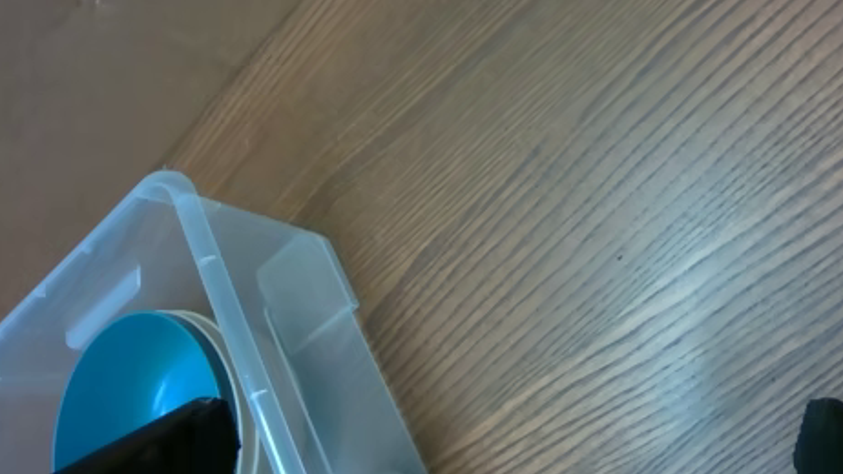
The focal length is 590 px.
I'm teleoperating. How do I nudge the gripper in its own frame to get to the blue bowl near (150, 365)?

0.265 m to the left, 0.209 m down, 0.275 m forward

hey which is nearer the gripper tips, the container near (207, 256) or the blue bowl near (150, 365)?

The container

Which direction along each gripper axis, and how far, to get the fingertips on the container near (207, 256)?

0.167 m to the left, 0.083 m down, 0.213 m forward

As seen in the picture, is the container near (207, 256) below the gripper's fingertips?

No

